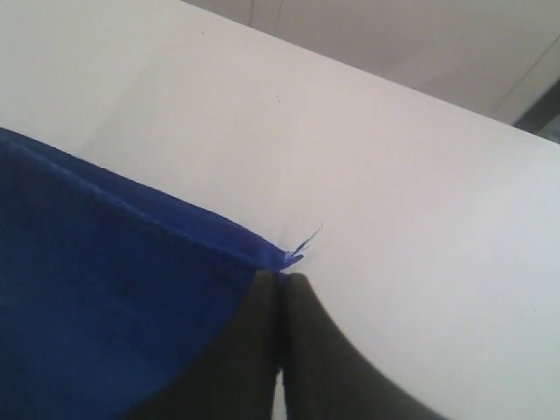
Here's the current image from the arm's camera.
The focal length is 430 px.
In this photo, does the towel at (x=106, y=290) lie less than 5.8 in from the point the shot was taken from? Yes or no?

No

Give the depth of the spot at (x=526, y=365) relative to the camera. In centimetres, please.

About 35.8 cm

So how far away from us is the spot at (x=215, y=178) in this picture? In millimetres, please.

About 397 mm

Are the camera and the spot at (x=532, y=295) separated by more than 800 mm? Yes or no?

No

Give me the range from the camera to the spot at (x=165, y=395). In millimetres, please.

About 64 mm

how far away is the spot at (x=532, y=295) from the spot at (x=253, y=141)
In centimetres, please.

About 29.5 cm

